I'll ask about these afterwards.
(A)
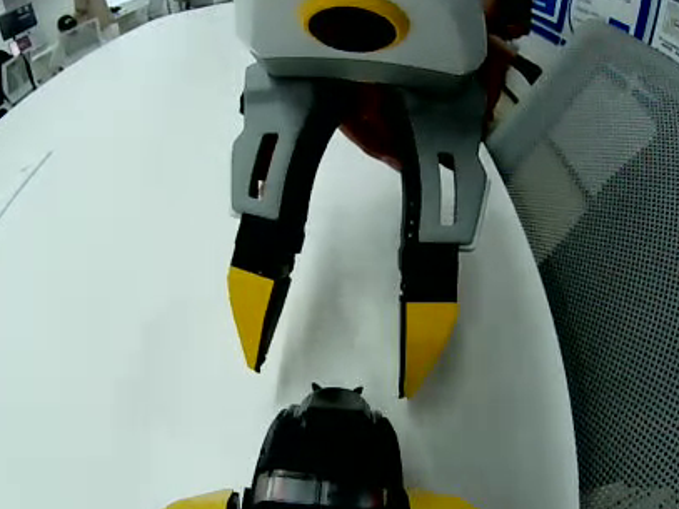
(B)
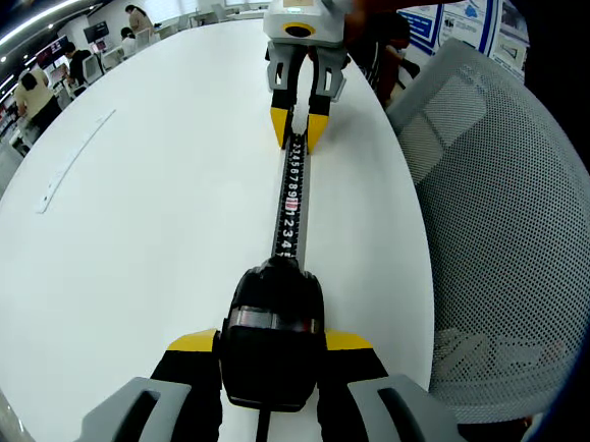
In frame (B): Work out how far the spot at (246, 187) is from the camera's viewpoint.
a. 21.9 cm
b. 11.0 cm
a
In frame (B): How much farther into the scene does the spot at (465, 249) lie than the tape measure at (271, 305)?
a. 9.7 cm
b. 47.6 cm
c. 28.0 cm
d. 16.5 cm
a
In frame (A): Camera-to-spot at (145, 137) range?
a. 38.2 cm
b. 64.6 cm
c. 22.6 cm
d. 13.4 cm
a
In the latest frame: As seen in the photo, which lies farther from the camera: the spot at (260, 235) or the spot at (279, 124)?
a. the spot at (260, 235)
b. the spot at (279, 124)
b
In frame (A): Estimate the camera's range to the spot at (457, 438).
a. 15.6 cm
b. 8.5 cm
a
